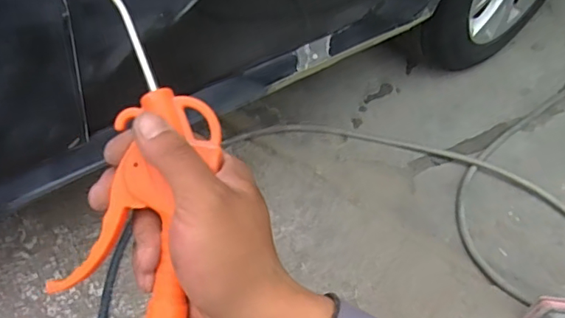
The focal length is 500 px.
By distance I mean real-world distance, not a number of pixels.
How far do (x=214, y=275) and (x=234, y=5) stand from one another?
3.252ft

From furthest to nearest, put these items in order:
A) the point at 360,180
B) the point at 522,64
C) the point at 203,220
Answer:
the point at 522,64
the point at 360,180
the point at 203,220

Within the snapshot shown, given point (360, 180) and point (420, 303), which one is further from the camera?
point (360, 180)

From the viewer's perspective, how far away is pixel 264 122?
117.2 centimetres

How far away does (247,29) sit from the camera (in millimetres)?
1106

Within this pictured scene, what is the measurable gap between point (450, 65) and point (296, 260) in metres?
0.715

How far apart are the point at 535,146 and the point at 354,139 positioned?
0.421m

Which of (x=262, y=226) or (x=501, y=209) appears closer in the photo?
(x=262, y=226)

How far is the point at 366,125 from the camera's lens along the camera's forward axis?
47.70 inches

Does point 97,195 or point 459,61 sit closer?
point 97,195

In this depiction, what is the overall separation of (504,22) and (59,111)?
1.224 metres

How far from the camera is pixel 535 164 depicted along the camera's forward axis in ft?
3.859

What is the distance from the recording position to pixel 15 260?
0.787 meters

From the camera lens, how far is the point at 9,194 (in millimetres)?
548

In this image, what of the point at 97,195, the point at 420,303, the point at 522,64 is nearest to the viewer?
the point at 97,195

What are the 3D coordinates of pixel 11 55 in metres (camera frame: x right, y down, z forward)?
(-0.245, -0.094, 0.425)

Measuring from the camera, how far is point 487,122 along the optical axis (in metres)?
1.293

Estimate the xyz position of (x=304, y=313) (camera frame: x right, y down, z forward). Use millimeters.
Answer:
(11, 80, 262)

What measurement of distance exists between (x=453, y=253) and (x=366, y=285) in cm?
20.7

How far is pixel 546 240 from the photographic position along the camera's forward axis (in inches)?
40.32

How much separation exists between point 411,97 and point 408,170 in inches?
10.84

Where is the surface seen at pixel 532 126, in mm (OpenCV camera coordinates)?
(604, -80, 1291)

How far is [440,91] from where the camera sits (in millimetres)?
1353
